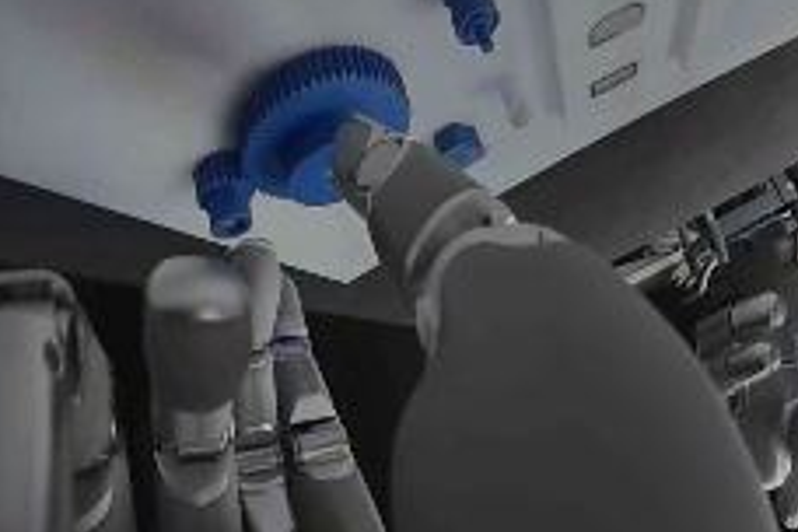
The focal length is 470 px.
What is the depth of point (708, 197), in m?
0.513
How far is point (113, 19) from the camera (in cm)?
9.1
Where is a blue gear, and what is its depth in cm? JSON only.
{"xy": [292, 124], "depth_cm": 13.8}
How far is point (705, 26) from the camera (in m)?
0.172
